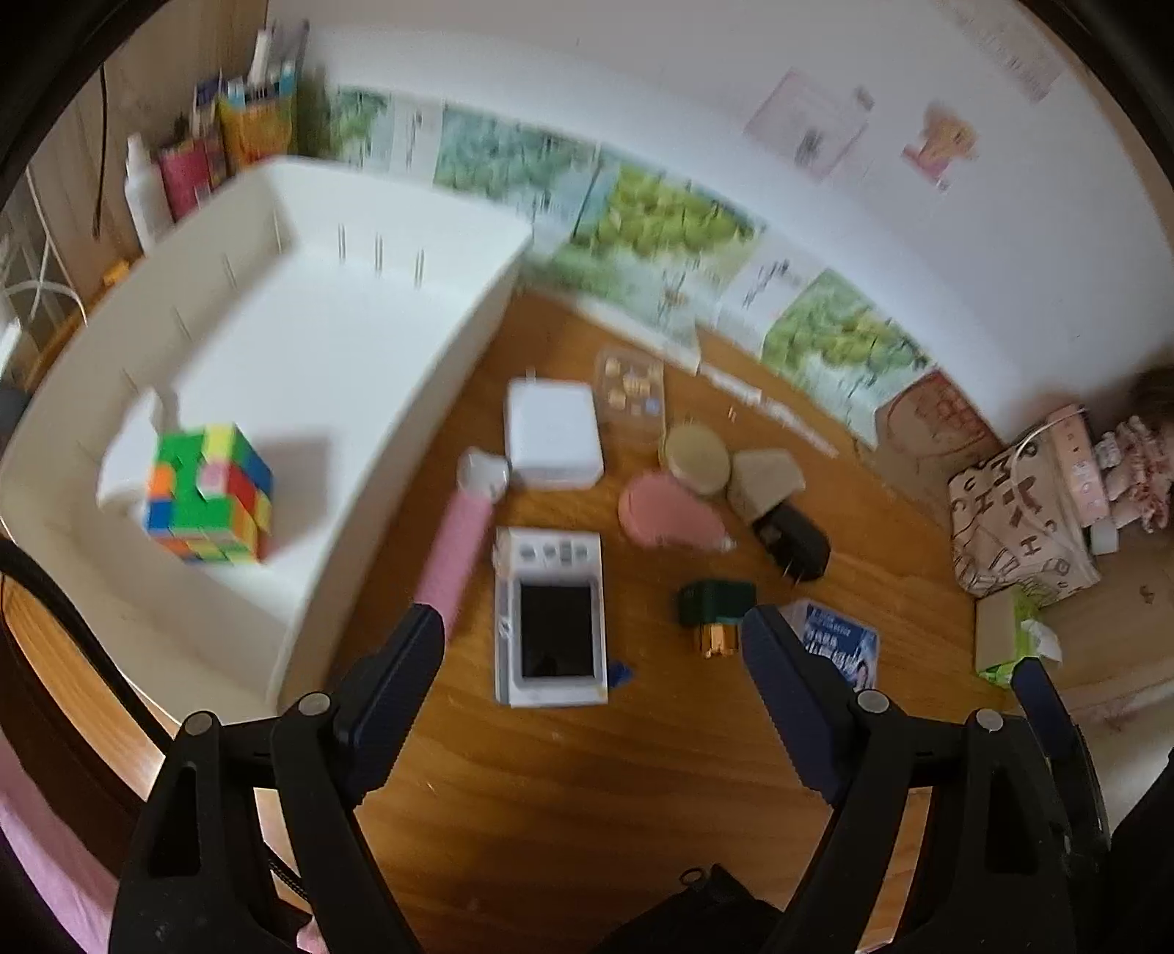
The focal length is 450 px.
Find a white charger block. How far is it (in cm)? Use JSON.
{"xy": [552, 434], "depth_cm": 25.3}
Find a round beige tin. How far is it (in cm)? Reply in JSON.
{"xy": [695, 456], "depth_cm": 29.9}
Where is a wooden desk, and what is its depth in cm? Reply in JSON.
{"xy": [588, 771], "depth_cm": 21.3}
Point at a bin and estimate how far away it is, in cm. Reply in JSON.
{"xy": [309, 412], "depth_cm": 24.1}
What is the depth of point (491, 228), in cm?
24.8
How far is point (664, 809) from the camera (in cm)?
21.4
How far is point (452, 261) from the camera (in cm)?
27.8
